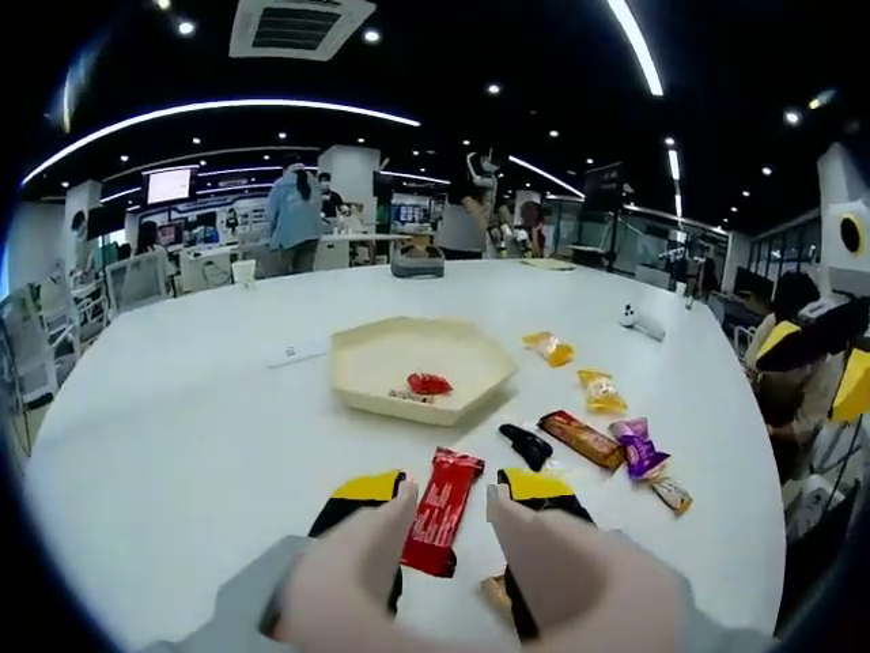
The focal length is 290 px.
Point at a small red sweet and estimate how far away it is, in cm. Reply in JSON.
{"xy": [424, 384], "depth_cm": 27.6}
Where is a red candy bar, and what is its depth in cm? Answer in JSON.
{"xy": [427, 551], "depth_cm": 12.5}
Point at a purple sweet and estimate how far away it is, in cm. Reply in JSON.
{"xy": [647, 461], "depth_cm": 17.6}
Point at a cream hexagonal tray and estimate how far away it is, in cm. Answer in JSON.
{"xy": [375, 354], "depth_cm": 35.0}
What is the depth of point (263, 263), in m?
2.104
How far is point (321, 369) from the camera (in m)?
0.315
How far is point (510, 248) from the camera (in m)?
1.615
